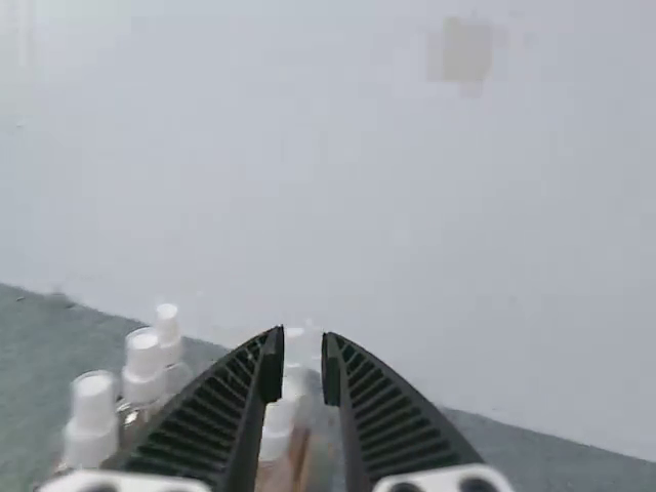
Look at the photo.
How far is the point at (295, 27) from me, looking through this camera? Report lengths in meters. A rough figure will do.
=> 0.45 m
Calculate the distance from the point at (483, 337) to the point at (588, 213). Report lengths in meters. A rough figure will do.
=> 0.16 m
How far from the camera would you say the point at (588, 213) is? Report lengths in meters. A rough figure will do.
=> 0.45 m
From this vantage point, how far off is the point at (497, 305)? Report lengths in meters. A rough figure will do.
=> 0.49 m
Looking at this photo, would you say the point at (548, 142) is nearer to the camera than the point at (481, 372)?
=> yep
